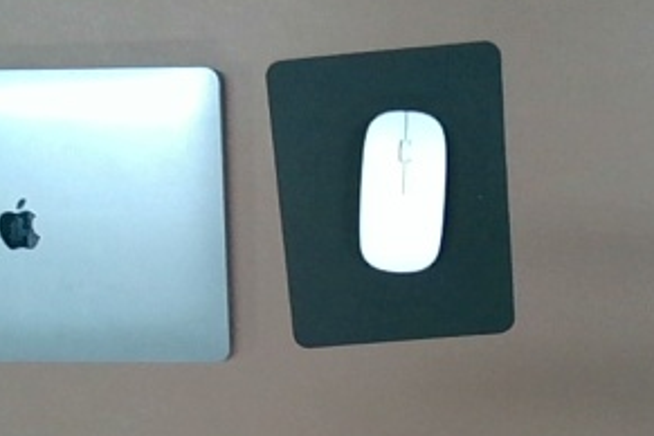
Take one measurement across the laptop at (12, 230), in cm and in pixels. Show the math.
Real size ≈ 21.1 cm
Edge pixels: (10, 70), (14, 360)
Size in the image = √((14 - 10)² + (360 - 70)²) = 290 px
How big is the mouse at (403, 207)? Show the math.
Real size ≈ 11.3 cm
Edge pixels: (403, 111), (403, 273)
Size in the image = 273 - 111 = 162 px
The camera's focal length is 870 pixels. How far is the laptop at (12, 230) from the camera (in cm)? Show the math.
Distance from the camera = focal length × real size / size in the image = 870 × 21.1 / 290 = 63.3 cm
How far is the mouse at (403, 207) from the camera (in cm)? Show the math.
Distance from the camera = focal length × real size / size in the image = 870 × 11.3 / 162 = 60.7 cm
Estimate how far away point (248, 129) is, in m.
0.620
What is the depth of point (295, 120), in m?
0.617
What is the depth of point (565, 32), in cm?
60.1
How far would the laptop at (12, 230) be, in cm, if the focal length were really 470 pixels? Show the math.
Distance from the camera = focal length × real size / size in the image = 470 × 21.1 / 290 = 34.2 cm
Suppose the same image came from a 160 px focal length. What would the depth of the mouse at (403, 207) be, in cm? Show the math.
Distance from the camera = focal length × real size / size in the image = 160 × 11.3 / 162 = 11.2 cm
